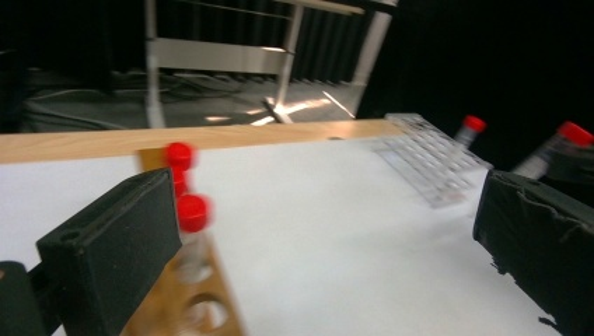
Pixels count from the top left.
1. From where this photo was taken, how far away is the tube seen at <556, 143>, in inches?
10.2 inches.
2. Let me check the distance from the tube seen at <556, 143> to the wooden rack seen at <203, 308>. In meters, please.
0.308 meters.
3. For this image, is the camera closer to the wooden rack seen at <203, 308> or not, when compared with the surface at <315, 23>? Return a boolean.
True
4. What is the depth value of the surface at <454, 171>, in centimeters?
41.6 centimeters.
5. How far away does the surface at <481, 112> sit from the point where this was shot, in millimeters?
1185 millimeters.
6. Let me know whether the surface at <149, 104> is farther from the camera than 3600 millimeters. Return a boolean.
False
